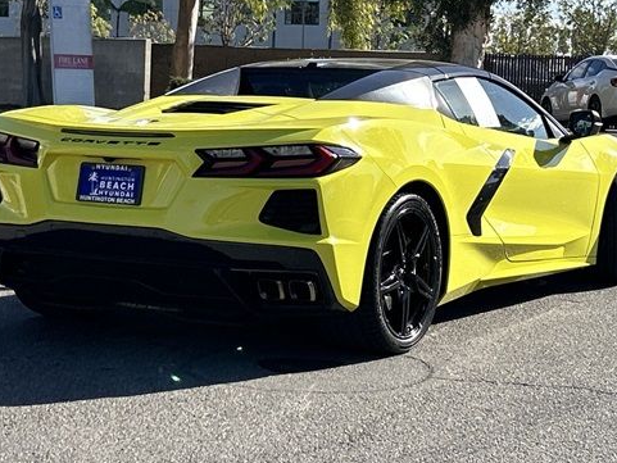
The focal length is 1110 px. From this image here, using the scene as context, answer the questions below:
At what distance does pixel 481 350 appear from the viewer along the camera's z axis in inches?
215

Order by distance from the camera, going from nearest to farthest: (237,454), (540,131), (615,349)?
1. (237,454)
2. (615,349)
3. (540,131)

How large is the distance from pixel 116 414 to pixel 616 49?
159ft

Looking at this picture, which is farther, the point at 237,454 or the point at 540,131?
the point at 540,131

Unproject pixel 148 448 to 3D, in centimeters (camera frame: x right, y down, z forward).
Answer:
(-57, 77, 393)

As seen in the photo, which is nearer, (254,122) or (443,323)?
(254,122)

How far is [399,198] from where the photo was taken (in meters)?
5.06

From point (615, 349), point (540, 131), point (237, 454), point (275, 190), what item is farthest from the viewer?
point (540, 131)

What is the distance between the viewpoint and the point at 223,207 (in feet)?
15.2

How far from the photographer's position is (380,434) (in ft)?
13.6

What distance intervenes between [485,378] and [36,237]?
2103mm

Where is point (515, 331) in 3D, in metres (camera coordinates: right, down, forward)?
(1.10, 0.53, 5.91)

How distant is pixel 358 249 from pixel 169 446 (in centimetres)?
129

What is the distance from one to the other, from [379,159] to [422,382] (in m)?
1.00

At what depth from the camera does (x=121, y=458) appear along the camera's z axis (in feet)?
12.6

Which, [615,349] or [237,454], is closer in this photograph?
[237,454]

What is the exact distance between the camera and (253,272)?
4645mm

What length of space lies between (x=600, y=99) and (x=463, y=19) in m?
4.88

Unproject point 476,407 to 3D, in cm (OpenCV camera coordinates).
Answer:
(69, 72, 453)

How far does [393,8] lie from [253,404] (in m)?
21.2

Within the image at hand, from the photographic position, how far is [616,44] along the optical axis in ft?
164

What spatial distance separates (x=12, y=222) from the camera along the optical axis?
5.02 meters

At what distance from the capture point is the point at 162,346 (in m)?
5.35
